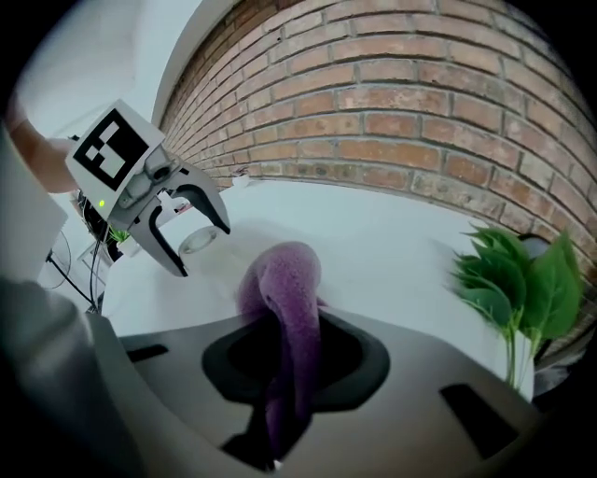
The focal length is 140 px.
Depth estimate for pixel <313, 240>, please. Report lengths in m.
0.202 m.
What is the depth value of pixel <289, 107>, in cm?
30.2 cm.
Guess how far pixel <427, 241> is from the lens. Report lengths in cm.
16.5 cm.
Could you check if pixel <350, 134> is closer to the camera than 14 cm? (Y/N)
N.
